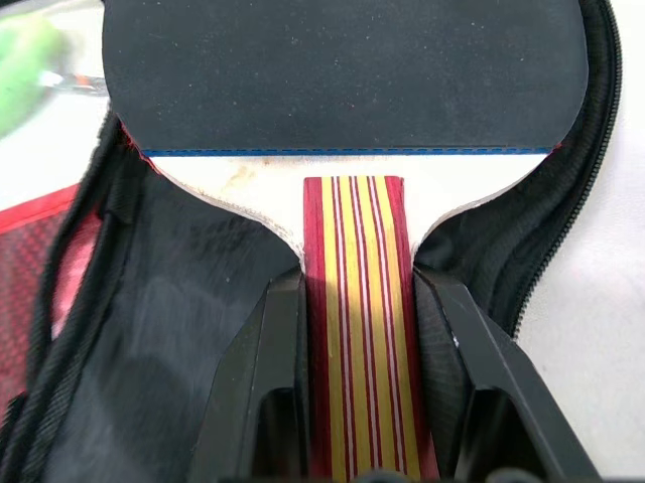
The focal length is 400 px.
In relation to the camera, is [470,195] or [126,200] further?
[126,200]

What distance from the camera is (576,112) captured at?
11.0 centimetres

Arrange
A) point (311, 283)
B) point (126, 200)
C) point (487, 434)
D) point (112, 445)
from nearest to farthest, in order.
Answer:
point (487, 434) → point (311, 283) → point (112, 445) → point (126, 200)

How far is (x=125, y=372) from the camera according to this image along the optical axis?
0.123m

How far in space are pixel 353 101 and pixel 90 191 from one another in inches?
4.44

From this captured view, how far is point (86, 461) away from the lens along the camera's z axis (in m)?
0.112

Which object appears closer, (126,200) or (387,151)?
(387,151)

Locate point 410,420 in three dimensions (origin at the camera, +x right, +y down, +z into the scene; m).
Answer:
(0.018, 0.035, 0.076)

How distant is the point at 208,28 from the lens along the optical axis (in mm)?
115

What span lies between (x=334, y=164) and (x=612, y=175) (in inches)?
3.82

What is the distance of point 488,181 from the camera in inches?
4.06

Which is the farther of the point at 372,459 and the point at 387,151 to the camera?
the point at 387,151

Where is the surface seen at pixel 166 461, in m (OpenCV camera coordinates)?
(-0.042, 0.061, 0.109)

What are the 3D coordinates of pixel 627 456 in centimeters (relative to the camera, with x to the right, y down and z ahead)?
(7.7, 5.4, 9.8)

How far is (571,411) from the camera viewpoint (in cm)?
10.5

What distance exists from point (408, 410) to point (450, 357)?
1.8 cm

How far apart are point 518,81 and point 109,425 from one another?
0.511 feet

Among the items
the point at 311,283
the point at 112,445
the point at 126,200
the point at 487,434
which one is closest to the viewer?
the point at 487,434

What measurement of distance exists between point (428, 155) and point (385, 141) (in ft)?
0.039

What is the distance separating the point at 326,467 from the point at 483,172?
0.260 ft

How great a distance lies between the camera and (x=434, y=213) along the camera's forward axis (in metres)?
0.099

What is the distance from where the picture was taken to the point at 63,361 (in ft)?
0.418

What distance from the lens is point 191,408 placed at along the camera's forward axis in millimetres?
114
